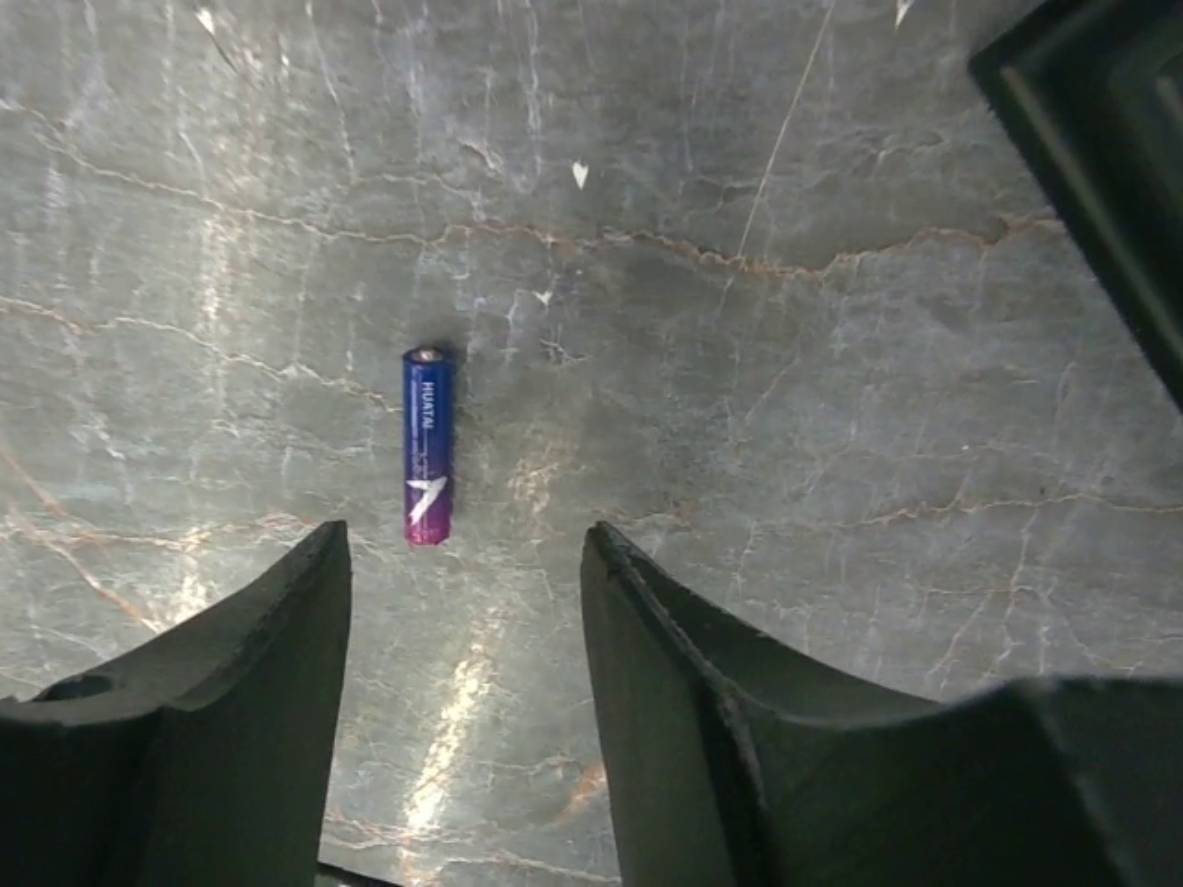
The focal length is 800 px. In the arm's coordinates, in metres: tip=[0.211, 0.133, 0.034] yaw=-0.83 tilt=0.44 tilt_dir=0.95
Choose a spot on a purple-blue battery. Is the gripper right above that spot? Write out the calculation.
Purple-blue battery: pixel (427, 364)
Where the gripper would land: (481, 462)
Offset right in the picture ≈ -0.010 m
Offset up in the picture ≈ 0.025 m
Picture right, in the arm's axes = (cos(yaw), sin(yaw)) = (cos(-0.83), sin(-0.83)) = (0.675, -0.738)
Picture up, in the arm's axes = (-sin(yaw), cos(yaw)) = (0.738, 0.675)
Move = offset right × picture right + offset up × picture up = -0.010 × (0.675, -0.738) + 0.025 × (0.738, 0.675) = (0.012, 0.024) m
Target = tip + move = (0.211, 0.133) + (0.012, 0.024) = (0.223, 0.157) m
Distance to move = √(0.012² + 0.024²) = 0.027 m
Lined up (within 0.02 m)? 0.027 ≥ 0.02, so no
